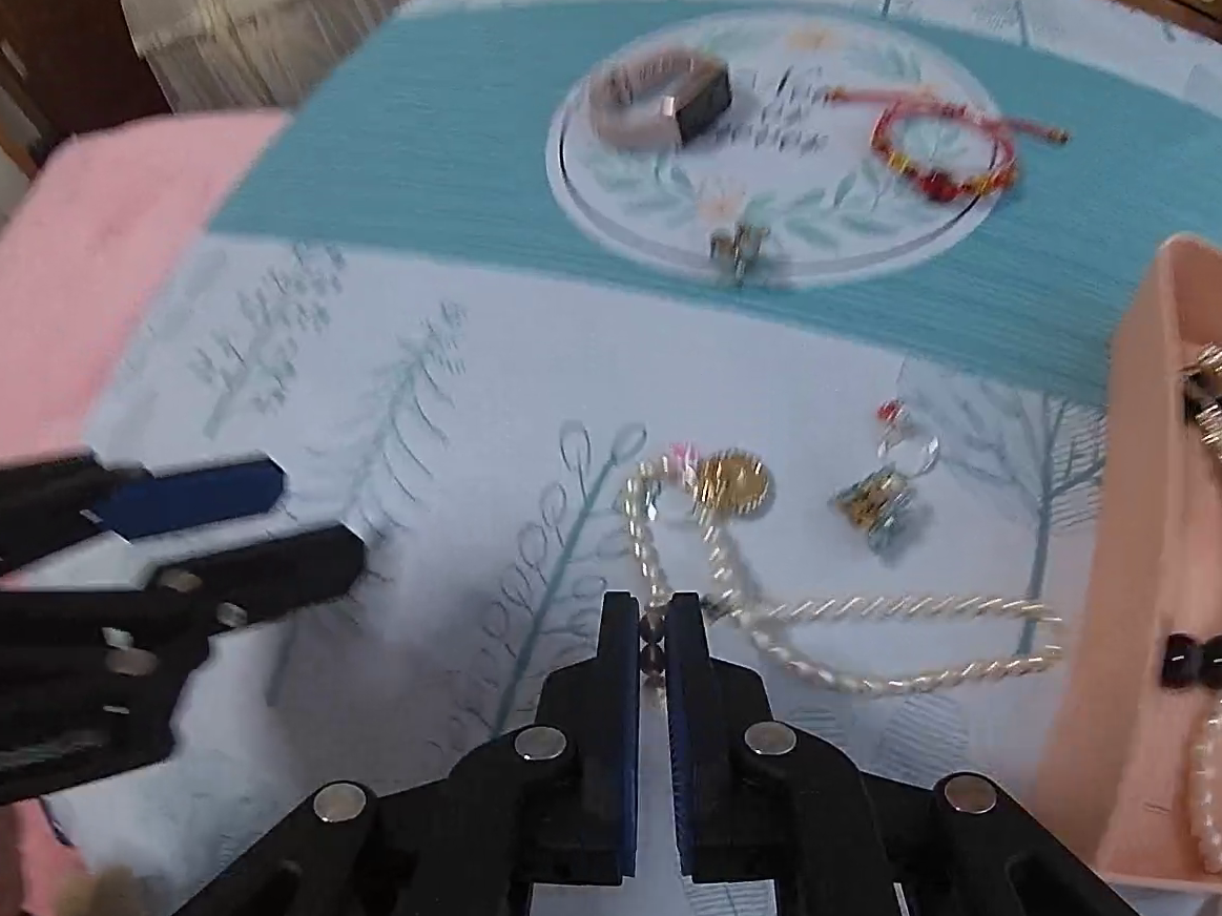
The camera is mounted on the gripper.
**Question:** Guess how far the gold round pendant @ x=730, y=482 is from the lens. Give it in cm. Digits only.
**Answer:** 18.2

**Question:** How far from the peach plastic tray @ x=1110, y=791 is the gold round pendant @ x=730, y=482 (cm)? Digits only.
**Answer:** 12.9

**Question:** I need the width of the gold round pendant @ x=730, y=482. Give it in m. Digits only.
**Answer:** 0.022

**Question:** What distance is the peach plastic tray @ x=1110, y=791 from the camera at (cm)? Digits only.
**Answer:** 9.1

